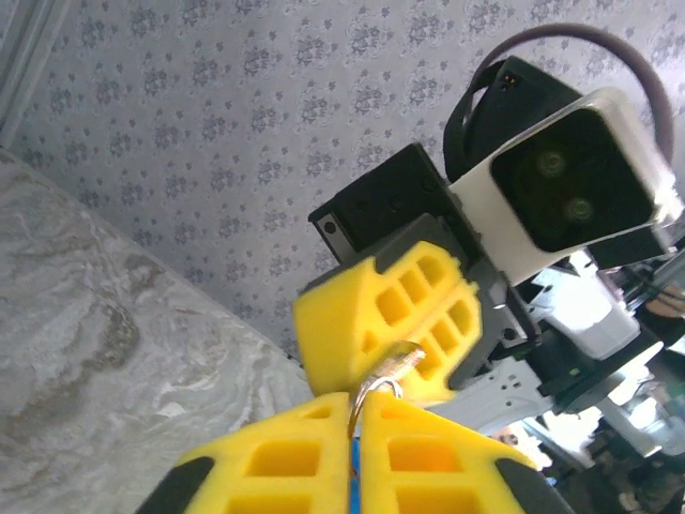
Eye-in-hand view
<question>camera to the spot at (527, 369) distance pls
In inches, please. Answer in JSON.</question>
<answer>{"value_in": 18.3}</answer>
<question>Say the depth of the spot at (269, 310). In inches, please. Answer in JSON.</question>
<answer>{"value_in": 32.1}</answer>
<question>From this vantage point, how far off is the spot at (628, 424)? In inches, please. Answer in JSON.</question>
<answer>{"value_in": 29.5}</answer>
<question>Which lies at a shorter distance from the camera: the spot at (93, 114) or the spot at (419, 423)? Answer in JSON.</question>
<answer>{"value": "spot at (419, 423)"}</answer>
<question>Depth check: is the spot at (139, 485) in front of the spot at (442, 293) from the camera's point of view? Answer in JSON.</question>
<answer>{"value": false}</answer>
